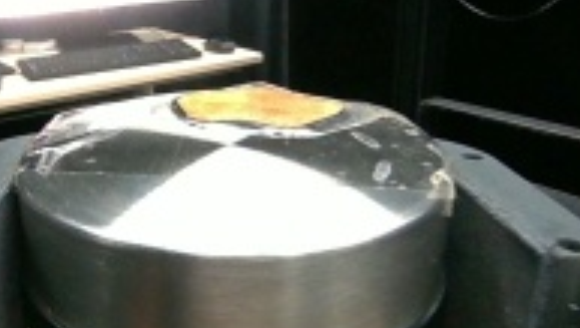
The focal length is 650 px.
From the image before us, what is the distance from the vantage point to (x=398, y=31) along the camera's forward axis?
1.433 metres

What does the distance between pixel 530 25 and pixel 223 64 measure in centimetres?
63.4

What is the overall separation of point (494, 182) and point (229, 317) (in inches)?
1.66

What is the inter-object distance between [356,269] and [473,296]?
22mm

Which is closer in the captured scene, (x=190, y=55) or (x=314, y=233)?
(x=314, y=233)

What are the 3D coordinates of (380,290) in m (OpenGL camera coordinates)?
(0.010, -0.014, -0.077)

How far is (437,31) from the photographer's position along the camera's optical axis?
4.618ft

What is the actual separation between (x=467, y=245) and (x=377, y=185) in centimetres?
1.5

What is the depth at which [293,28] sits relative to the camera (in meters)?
1.570

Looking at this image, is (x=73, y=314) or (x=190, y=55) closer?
(x=73, y=314)

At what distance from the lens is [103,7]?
1684mm

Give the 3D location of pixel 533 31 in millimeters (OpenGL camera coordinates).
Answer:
(436, 245, -1308)

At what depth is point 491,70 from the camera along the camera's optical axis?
1388 mm

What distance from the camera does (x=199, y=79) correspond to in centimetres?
156.4

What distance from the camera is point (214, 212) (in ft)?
0.243

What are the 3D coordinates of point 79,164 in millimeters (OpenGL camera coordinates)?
(-28, 0, -83)

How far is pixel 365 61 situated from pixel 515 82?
0.297 meters

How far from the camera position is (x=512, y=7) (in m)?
1.321

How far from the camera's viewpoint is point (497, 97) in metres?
1.393
